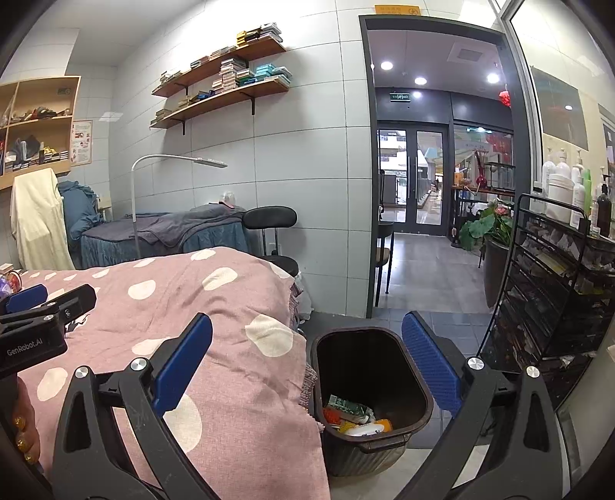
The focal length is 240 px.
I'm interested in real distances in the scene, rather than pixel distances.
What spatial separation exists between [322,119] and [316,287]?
1.052 metres

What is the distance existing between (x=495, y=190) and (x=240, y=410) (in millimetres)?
4581

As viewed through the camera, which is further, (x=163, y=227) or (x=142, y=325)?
(x=163, y=227)

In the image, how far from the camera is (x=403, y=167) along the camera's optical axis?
3.925 m

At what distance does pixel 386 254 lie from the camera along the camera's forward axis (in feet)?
5.898

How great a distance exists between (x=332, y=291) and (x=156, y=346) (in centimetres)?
129.4

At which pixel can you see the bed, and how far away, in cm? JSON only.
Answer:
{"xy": [215, 308], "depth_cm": 32.3}

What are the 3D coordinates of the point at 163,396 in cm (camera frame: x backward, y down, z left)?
(-6.2, 5.4, 5.4)

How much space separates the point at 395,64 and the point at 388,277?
3.246 meters

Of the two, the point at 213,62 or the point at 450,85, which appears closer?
the point at 213,62

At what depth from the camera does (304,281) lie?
155.5cm

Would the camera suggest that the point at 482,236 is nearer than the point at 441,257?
Yes

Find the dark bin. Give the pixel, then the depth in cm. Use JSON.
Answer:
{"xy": [369, 392], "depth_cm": 59.3}

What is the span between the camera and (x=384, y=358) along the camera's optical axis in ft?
1.757

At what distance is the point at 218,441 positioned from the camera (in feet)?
0.422

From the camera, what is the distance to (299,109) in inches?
48.72

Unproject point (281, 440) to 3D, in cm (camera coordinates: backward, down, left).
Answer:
(-16.0, 17.2, 2.4)

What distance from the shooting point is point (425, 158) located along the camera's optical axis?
3734mm

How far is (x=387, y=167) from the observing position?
402.5 cm
